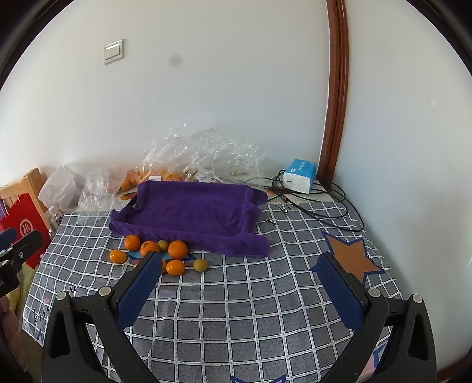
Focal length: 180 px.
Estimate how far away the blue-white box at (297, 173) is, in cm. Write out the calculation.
True size ≈ 9.2 cm
Opposite edges: (285, 170), (313, 179)
Size in the image = √((313 − 285)² + (179 − 170)²) = 29 px
Depth = focal length × true size / size in the image = 180 × 9.2 / 29 = 57.1 cm
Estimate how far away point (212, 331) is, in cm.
22.8
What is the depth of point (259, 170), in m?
0.596
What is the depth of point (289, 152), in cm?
66.0
